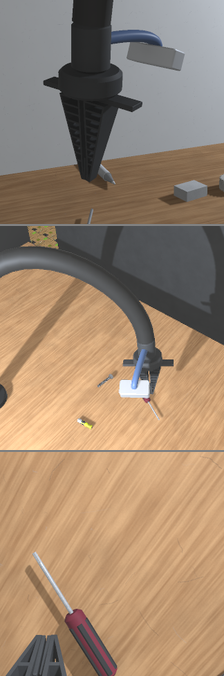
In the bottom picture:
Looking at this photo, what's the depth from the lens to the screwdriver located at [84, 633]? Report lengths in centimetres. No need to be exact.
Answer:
~20 centimetres.
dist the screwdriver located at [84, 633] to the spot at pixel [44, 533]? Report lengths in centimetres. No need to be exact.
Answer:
~9 centimetres.
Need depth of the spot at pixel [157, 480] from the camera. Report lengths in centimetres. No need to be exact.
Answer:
~19 centimetres.
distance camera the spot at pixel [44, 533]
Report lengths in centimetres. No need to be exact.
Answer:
~20 centimetres.
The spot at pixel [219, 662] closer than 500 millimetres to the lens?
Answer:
Yes.
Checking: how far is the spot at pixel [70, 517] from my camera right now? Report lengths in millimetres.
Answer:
~198 millimetres.
